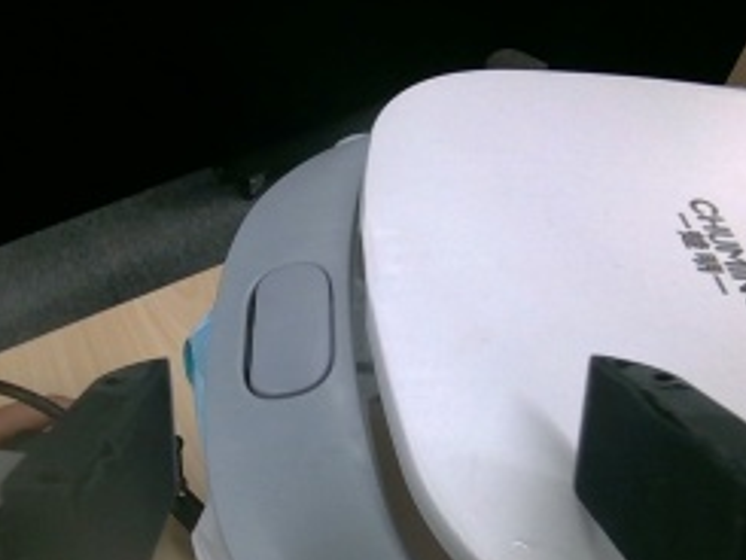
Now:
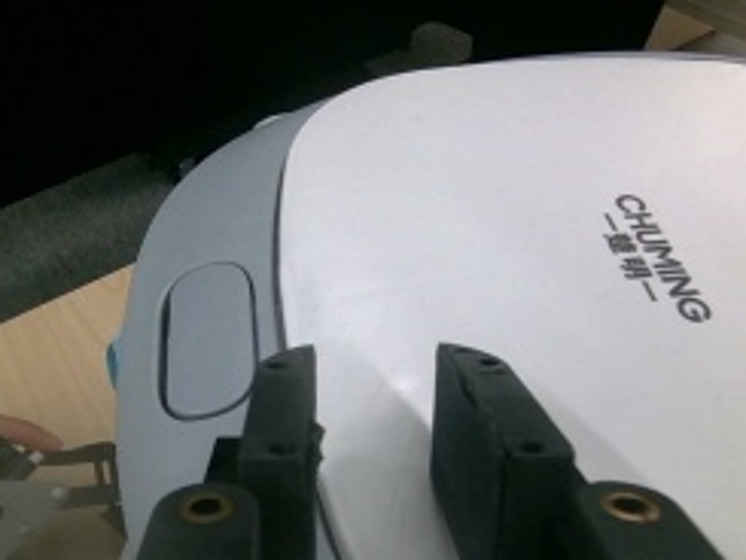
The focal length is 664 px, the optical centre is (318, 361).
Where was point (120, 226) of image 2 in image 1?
[189, 237]
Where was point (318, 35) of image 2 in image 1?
[392, 58]
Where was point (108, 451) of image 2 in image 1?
[174, 444]
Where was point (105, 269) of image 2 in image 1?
[172, 277]
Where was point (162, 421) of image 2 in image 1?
[246, 400]
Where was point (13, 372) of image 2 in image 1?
[89, 366]
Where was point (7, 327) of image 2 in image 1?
[86, 323]
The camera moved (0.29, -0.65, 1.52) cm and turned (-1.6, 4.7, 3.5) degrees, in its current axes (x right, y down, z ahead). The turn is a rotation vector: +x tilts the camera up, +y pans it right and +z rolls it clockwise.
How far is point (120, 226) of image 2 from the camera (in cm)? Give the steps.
Match in image 1: (189, 237)
Lens distortion: small
Corrected for the turn = (189, 237) rotated by (1.6, -4.7, -3.5) degrees = (122, 225)
Shift in x = 122 - 120 = 2 px, too small to triangulate
Depth: about 157.4 cm
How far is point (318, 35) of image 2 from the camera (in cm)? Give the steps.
Match in image 1: (392, 58)
Lens distortion: small
Corrected for the turn = (392, 58) rotated by (1.6, -4.7, -3.5) degrees = (319, 34)
Shift in x = 319 - 318 = 1 px, too small to triangulate
Depth: about 155.9 cm
